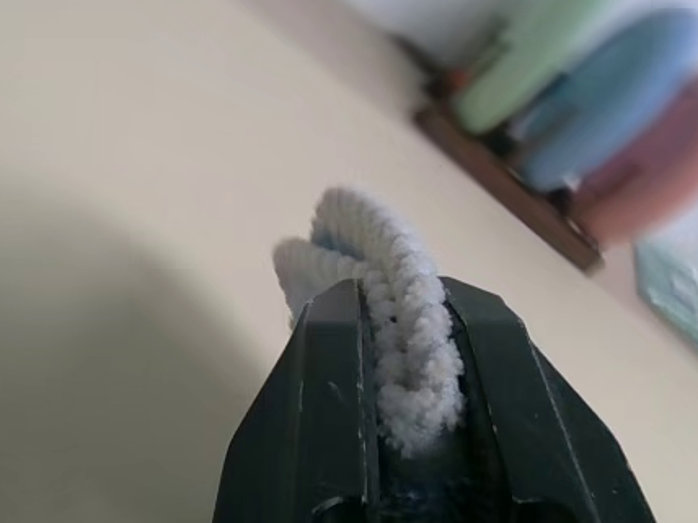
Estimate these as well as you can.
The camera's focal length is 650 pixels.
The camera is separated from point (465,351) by 7 cm.
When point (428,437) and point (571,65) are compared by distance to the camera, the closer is point (428,437).
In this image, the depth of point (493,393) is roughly 6 cm.
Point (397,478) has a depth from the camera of 6 cm.
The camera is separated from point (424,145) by 52 cm.
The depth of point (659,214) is 50 cm.
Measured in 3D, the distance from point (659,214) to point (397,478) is 49 cm.
